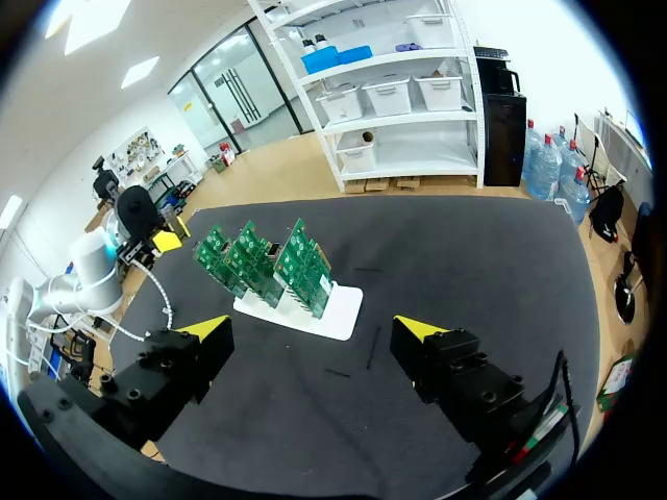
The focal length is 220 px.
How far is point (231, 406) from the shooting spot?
9.53 inches

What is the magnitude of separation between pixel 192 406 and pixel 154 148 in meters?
4.620

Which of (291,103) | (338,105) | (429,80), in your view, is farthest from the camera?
(291,103)

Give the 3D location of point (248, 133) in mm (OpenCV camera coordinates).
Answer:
(-1336, -2048, 3611)

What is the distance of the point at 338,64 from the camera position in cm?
99.8

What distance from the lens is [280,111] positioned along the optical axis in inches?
123.44

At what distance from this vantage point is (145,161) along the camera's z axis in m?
2.955

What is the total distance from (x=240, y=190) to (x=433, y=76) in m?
2.464

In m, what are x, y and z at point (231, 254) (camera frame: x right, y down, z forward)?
(-0.101, 0.013, 0.239)

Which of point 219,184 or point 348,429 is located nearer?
point 348,429

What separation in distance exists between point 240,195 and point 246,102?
1.954 meters

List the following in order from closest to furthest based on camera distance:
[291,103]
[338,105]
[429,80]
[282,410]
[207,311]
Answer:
[282,410] < [207,311] < [429,80] < [338,105] < [291,103]

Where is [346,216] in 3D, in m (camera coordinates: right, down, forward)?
(0.052, -0.053, 0.432)

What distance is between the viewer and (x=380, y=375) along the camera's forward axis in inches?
8.59

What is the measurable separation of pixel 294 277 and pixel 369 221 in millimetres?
226

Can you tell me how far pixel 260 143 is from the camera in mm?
3707

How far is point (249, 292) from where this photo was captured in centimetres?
38.4

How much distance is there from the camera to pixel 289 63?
1.126 m

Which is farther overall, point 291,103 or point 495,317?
point 291,103

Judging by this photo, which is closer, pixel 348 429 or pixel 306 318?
pixel 348 429

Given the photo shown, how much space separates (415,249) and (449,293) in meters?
0.093

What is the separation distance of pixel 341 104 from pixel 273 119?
98.64 inches

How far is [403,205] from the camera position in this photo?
392 millimetres
